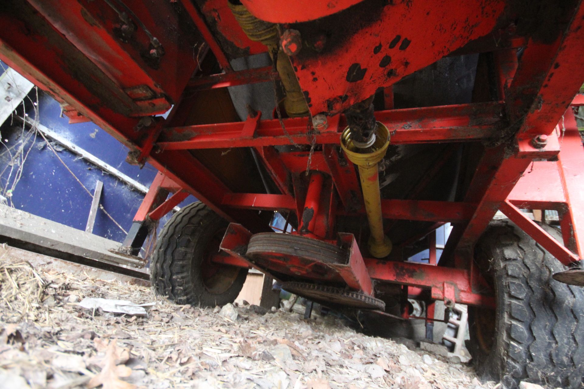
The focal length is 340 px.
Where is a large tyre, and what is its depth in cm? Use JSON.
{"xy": [194, 260], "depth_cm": 201.6}
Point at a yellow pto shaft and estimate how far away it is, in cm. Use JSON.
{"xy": [371, 182], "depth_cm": 136.9}
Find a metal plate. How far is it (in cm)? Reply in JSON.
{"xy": [335, 295], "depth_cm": 166.2}
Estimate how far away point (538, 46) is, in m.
0.997
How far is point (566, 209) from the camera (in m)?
1.316
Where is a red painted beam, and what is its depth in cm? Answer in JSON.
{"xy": [394, 119], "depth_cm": 127.0}
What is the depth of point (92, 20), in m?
1.126
